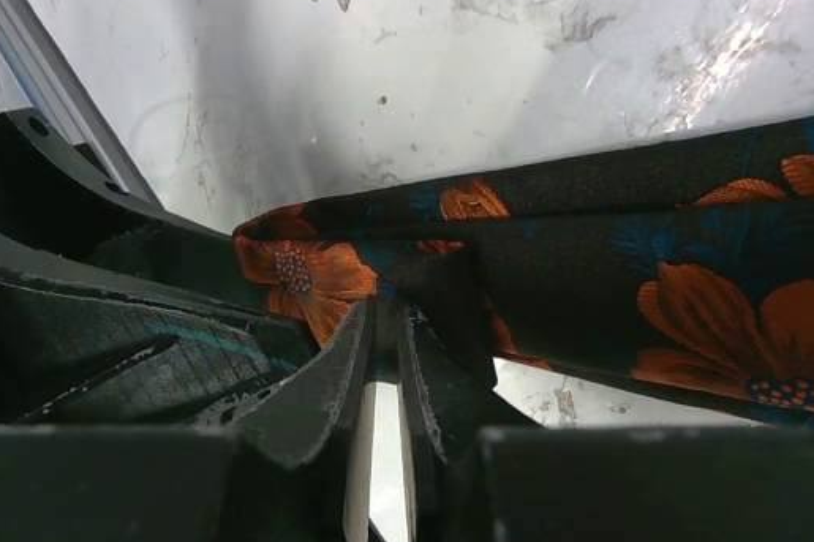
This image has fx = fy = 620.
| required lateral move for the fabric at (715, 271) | right |
